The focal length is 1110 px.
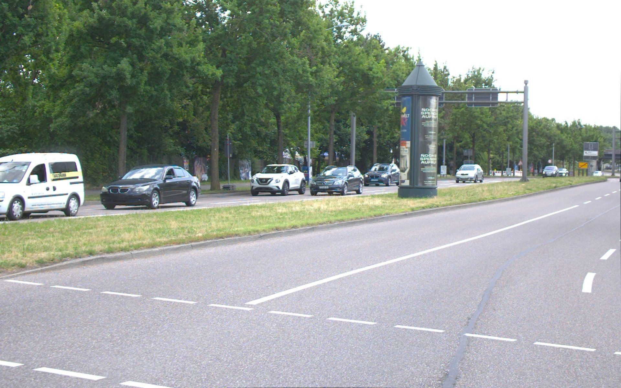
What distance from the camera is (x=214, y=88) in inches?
2367

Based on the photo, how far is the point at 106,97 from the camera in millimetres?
48946

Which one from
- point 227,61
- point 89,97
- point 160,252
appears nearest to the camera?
point 160,252

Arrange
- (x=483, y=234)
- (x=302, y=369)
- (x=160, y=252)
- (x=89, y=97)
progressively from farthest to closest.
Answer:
(x=89, y=97) > (x=483, y=234) > (x=160, y=252) > (x=302, y=369)

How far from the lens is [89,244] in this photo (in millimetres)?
15760

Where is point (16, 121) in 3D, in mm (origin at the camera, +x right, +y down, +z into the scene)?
(-13034, -3055, 49501)

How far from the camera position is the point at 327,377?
798 centimetres

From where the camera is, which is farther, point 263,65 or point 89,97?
point 263,65

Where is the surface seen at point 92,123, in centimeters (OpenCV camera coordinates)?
(-1045, -323, 5369)

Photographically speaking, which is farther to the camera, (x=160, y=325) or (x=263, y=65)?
(x=263, y=65)

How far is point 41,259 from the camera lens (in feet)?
46.3

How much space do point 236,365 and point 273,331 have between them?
5.94 feet

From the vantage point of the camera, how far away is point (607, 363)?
912 centimetres

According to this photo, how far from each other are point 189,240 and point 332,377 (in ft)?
33.3

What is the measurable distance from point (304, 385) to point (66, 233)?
11.5 m

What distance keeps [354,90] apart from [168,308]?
207ft

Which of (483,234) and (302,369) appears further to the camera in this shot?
(483,234)

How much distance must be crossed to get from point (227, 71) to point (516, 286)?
34.9m

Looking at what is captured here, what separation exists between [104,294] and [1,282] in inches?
57.0

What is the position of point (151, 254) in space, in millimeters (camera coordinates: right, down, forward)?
(-2306, 947, 16286)

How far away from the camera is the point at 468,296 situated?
43.8 feet

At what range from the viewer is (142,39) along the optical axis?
45.3 m

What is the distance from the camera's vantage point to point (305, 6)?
53360mm
